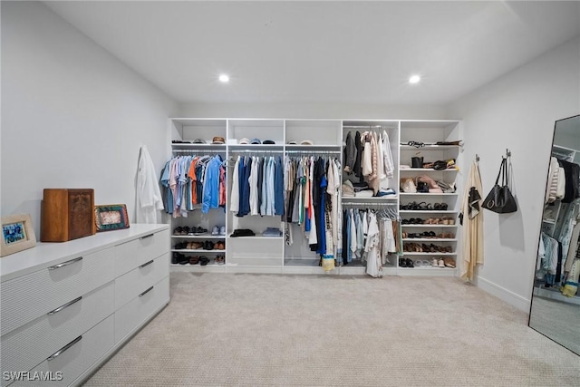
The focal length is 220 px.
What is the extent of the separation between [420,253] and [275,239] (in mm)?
2071

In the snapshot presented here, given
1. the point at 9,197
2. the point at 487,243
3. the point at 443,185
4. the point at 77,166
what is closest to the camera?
the point at 9,197

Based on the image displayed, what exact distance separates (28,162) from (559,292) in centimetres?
417

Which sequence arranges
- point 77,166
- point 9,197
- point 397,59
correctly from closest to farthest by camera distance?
point 9,197 → point 77,166 → point 397,59

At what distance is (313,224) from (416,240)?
5.14ft

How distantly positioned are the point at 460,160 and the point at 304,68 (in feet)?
8.30

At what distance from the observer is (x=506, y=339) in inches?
72.1

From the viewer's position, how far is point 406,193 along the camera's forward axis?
3170 mm

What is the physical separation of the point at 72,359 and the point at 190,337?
716 mm

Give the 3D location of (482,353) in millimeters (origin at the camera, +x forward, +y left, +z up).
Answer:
(1662, -1431, -1192)

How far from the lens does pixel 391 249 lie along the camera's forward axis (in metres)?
3.04

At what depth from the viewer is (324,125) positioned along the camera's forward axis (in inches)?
138

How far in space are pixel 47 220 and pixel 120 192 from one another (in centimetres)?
82

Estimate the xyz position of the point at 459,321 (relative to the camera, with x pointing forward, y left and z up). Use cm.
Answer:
(208, -158, -119)

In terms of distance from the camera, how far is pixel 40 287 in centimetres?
113

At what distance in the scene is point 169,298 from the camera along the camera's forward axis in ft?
7.75

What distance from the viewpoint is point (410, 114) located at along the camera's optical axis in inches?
137

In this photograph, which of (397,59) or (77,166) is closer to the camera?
(77,166)

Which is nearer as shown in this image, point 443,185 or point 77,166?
point 77,166

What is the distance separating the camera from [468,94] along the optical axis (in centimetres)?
304

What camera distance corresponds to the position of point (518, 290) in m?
2.32

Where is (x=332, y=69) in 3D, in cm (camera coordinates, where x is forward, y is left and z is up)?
(243, -46, 135)

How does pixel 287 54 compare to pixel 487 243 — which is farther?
pixel 487 243
